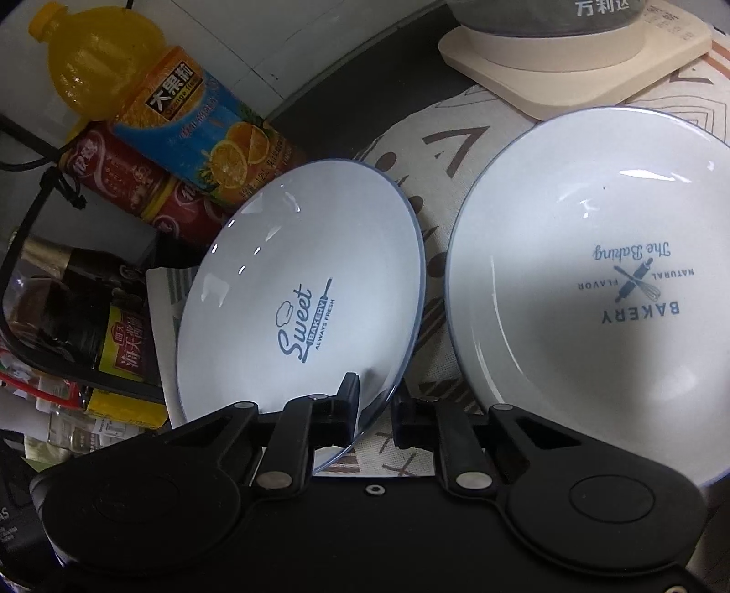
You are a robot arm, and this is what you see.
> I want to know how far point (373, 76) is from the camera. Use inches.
9.8 in
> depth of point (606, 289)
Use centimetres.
12.7 cm
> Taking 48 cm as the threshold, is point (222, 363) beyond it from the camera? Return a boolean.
False
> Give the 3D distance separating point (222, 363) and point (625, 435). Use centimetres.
24.4 cm
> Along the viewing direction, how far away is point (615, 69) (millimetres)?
129 mm
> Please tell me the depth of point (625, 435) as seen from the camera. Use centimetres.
10.3 cm
